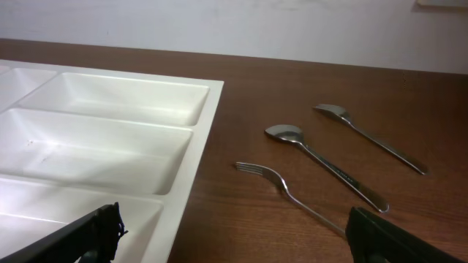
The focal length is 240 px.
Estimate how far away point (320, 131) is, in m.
0.375
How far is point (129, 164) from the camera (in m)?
0.308
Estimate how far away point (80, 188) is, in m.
0.220
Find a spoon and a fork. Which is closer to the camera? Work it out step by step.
Spoon: pixel (288, 134), depth ≈ 35.1 cm
Fork: pixel (335, 112), depth ≈ 39.9 cm
Comparison: 35.1 < 39.9
Closer: spoon
